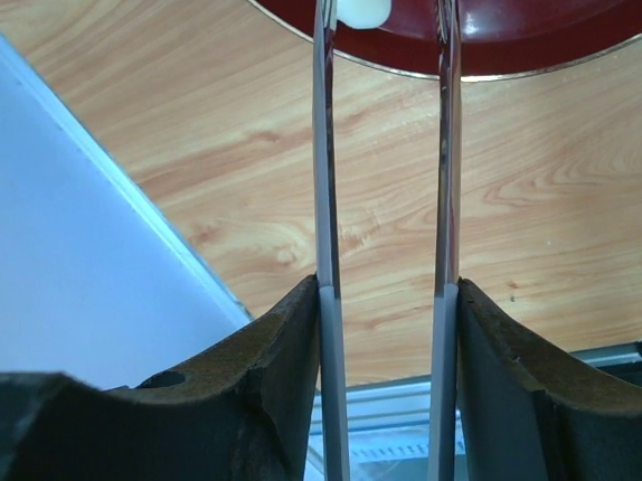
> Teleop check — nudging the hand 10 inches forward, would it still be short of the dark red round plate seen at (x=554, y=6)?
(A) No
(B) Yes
(A) No
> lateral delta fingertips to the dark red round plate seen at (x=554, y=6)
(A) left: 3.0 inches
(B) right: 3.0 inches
(B) right: 3.0 inches
